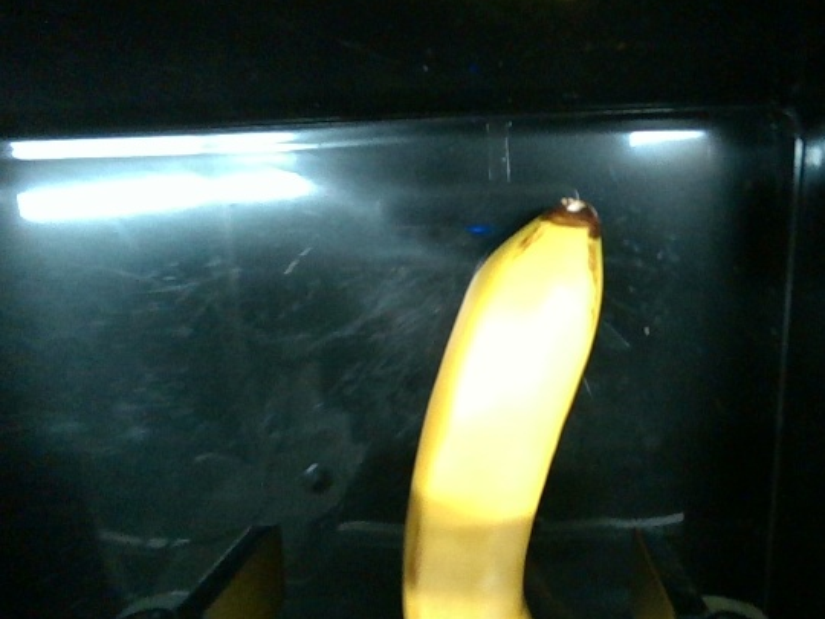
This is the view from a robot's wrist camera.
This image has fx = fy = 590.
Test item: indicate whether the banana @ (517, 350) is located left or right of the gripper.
right

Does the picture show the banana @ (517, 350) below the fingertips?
no

